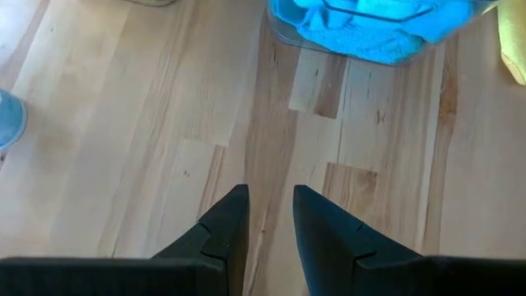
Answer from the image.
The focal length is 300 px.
| TCP lateral offset to the yellow towel located at (x=519, y=9) | right by 23.6 cm |
| vertical error from the gripper's centerline to the yellow towel located at (x=519, y=9), wrist view | up by 8.1 cm |
| the yellow towel located at (x=519, y=9) offset from the jaw tips along pointing direction | 20.1 cm |
